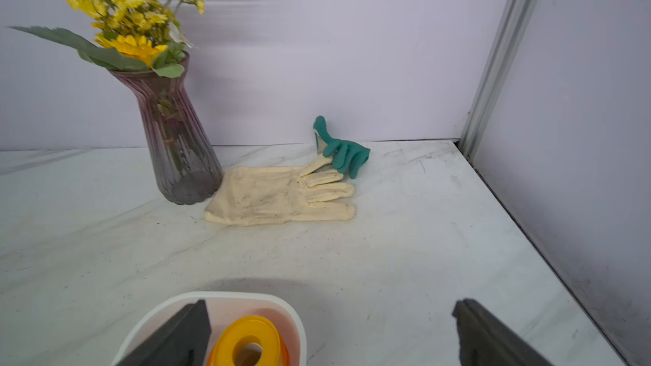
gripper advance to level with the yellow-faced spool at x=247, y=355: 0.08 metres
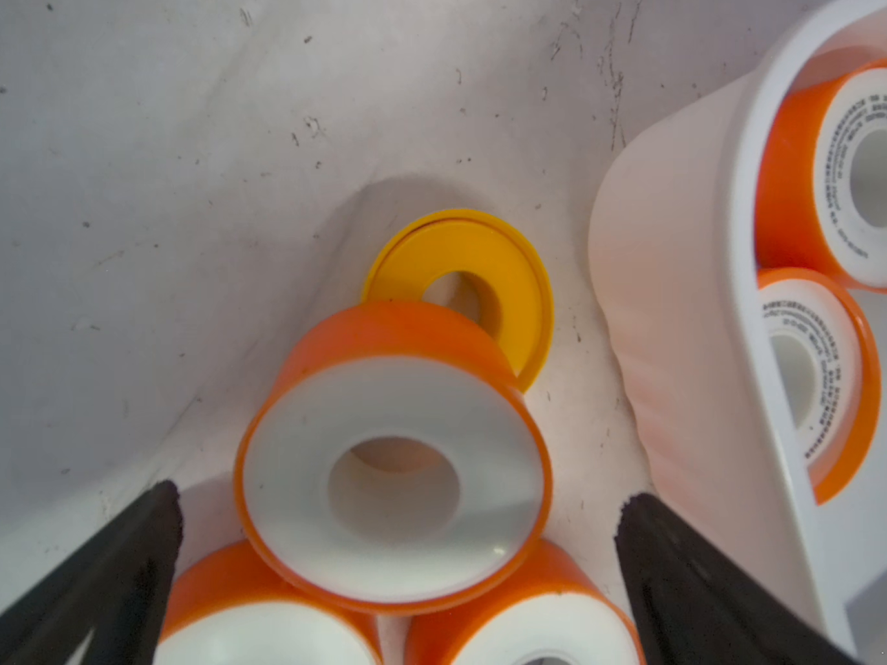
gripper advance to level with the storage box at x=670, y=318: 0.03 metres
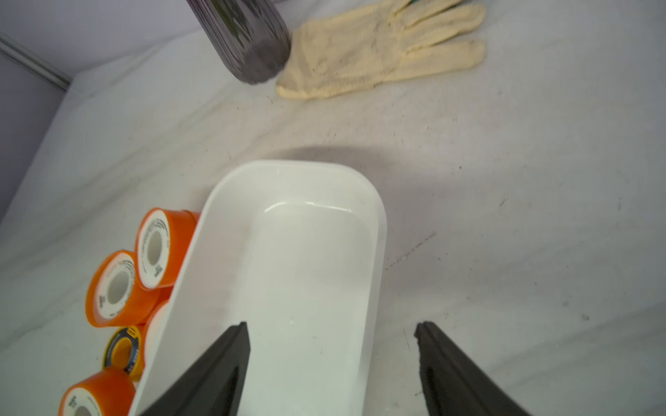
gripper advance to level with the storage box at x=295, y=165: 0.12 metres
